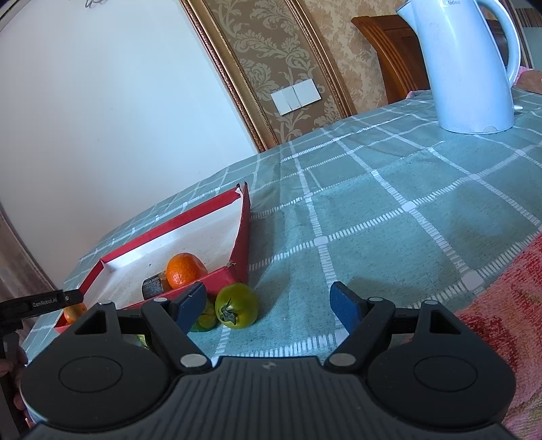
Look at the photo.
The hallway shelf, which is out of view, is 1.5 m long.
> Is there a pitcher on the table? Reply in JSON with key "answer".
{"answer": "yes"}
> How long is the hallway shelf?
The hallway shelf is 1.5 m long.
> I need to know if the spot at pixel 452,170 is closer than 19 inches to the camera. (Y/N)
Y
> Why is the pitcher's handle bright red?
It's not red; it's pale blue.
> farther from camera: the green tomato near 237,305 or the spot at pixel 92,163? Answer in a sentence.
My answer is the spot at pixel 92,163.
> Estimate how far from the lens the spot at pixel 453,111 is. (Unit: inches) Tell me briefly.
Around 10.7 inches.
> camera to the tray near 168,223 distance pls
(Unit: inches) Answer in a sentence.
I'd say 15.0 inches.
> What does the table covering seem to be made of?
It seems to be made of woven fabric.
